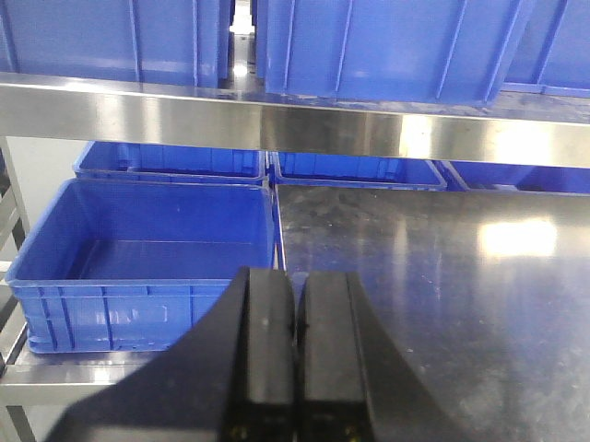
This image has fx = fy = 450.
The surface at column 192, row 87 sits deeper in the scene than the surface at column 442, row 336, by 16 cm.
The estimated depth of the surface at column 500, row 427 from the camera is 30 cm.
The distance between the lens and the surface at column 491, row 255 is 47 cm.
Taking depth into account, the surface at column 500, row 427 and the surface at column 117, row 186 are 84 cm apart.
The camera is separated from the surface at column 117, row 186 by 96 cm.
